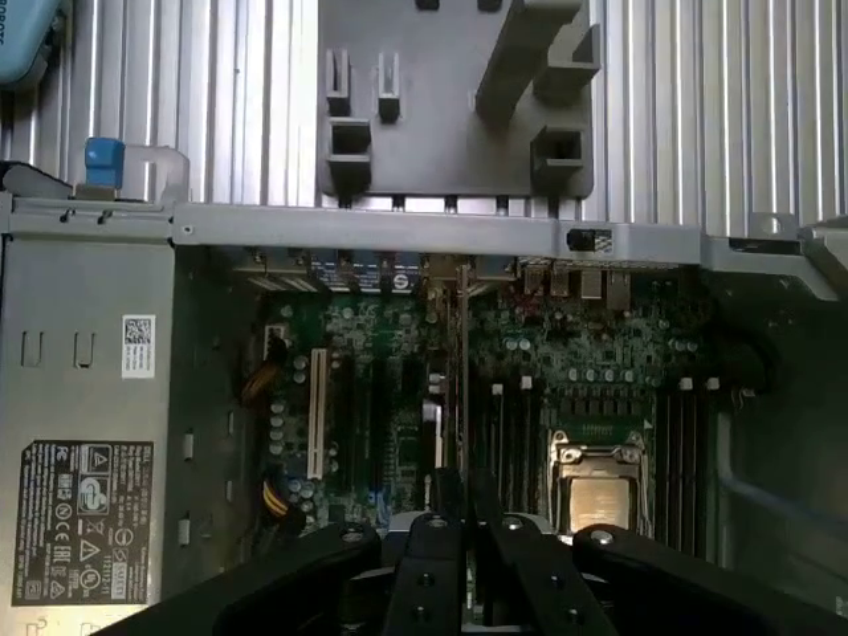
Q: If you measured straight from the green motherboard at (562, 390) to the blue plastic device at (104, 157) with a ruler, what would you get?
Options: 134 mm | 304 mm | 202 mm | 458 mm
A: 304 mm
